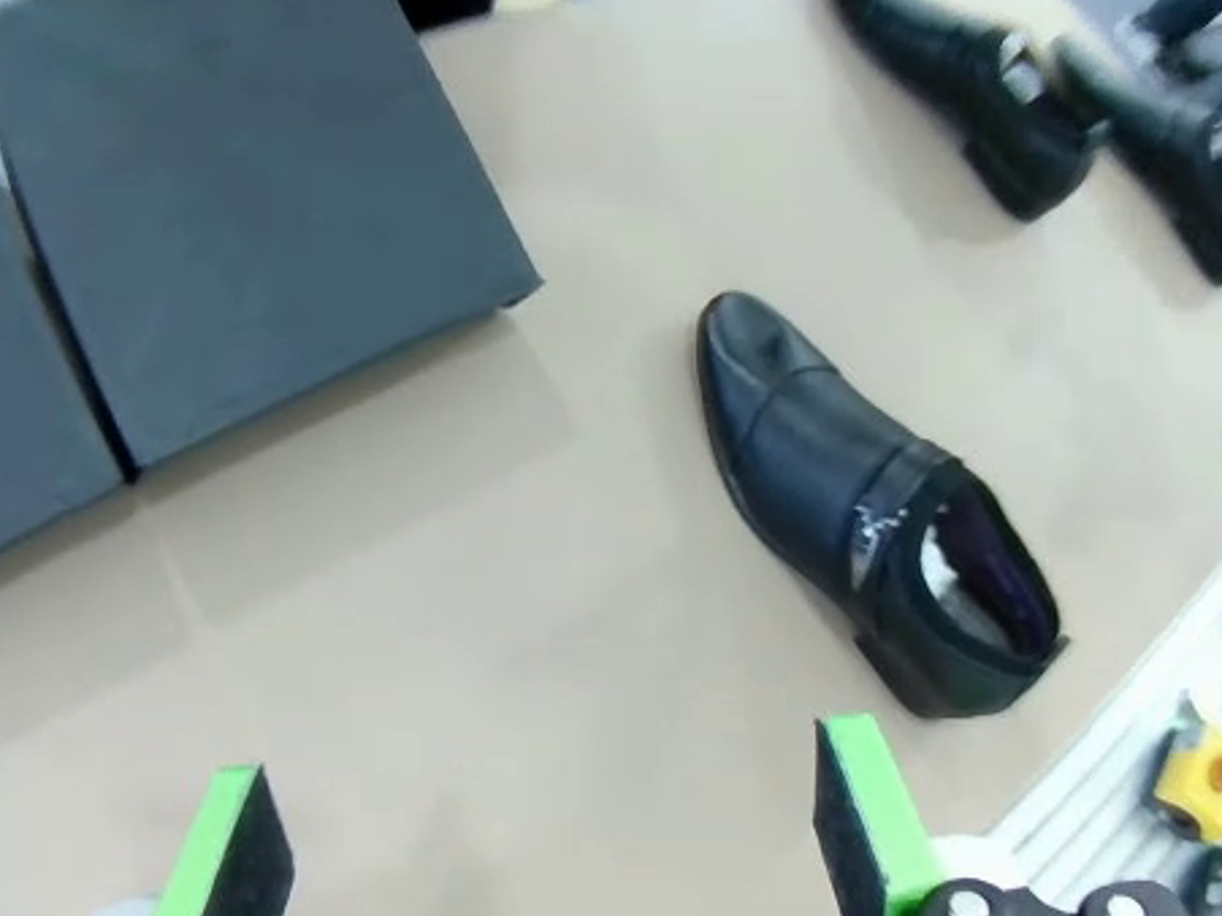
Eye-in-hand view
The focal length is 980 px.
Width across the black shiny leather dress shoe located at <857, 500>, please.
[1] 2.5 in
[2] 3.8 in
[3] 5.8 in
2
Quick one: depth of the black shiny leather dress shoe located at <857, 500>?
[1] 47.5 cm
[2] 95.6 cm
1
